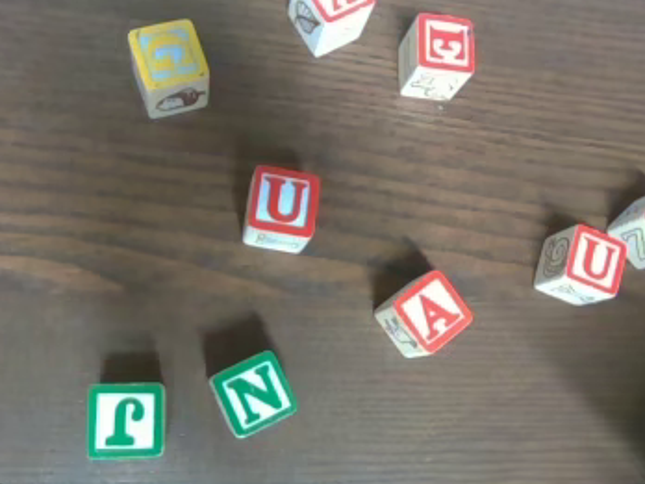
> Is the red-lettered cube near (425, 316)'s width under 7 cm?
Yes.
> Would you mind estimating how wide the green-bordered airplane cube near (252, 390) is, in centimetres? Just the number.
2.9
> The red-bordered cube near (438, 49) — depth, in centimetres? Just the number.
30.2
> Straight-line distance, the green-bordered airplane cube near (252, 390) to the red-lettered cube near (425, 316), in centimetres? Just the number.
8.6
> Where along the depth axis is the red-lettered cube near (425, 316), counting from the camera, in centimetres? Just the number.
28.0
